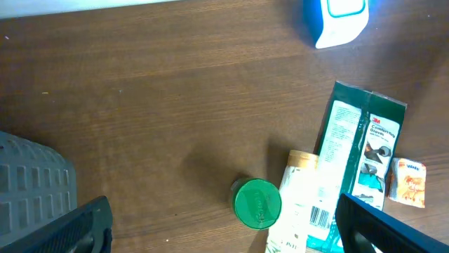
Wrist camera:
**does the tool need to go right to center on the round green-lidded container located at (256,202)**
Yes.

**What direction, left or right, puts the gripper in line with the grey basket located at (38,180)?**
left

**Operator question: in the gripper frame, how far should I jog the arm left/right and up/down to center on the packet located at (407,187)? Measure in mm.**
right 315, down 191

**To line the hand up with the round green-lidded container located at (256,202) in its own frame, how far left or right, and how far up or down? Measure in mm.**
right 43, down 155

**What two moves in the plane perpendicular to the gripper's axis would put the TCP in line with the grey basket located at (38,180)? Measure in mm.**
left 212, down 95

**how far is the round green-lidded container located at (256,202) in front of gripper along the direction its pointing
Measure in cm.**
16.1

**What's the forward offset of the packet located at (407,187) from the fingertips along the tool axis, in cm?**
23.3

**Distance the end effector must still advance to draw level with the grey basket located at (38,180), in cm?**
13.3

